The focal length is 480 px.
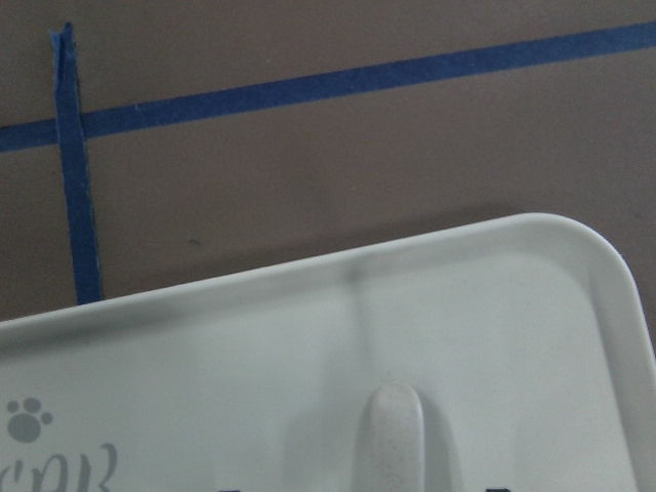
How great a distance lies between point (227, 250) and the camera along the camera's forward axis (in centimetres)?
17.4

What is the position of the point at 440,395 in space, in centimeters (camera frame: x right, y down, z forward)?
(3.9, 5.1, 16.7)

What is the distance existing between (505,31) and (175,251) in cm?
14.9

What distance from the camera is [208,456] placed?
0.541 ft

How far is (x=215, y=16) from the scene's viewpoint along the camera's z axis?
182 millimetres

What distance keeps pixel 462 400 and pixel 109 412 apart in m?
0.124

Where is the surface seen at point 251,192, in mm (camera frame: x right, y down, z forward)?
(-28, -21, 176)

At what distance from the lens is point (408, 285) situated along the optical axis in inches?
6.70

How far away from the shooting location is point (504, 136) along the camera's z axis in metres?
0.177

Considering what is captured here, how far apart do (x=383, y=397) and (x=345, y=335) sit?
25mm

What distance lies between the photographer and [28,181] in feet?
0.580

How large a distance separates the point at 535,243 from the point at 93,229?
16.0 centimetres

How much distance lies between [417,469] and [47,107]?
18.7 cm

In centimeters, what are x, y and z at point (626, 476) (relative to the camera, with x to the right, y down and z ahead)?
(10.3, 7.9, 16.3)

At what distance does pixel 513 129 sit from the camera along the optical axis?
177mm

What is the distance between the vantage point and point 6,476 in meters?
0.164

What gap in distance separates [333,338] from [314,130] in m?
0.077

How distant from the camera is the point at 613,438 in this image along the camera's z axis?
6.49 inches
